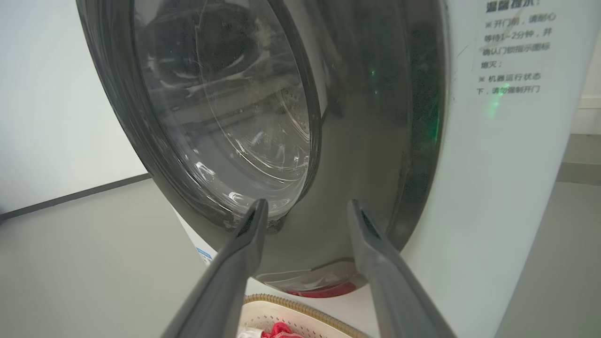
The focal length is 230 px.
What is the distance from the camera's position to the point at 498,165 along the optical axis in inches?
5.25

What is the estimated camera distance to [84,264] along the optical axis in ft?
2.522

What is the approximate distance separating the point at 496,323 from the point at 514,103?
0.183 m

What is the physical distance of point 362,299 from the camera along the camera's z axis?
0.906 ft

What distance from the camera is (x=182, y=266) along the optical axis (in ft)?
2.301

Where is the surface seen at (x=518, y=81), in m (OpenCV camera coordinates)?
(0.110, -0.044, 0.112)

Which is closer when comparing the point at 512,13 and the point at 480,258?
the point at 512,13

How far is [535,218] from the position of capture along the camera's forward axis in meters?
0.134

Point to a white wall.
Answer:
(56, 94)

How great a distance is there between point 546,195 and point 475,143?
0.157 feet

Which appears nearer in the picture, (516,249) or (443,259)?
(516,249)

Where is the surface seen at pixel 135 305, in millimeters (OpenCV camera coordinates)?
(-441, 368, 604)

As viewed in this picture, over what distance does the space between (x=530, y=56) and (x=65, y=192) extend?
5.924ft

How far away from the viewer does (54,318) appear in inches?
23.18

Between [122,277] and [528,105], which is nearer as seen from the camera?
[528,105]

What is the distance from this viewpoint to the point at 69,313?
59.7cm

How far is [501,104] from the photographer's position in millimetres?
120

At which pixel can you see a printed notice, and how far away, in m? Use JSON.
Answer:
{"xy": [514, 46], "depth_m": 0.107}
